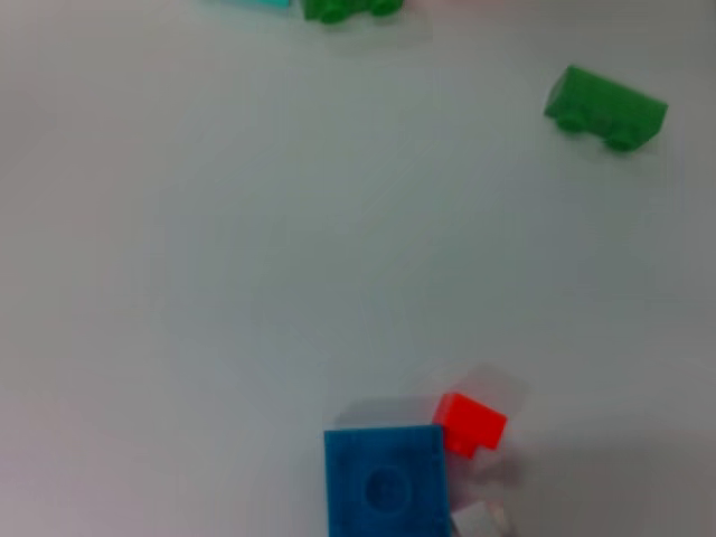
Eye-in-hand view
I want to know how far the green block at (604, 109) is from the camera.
8.0 inches.
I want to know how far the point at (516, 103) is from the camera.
8.4 inches.
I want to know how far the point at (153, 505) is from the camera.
7.1 inches.
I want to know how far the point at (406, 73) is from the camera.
8.3 inches.
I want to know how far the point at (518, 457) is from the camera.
7.6 inches.
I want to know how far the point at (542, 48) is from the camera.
8.6 inches.
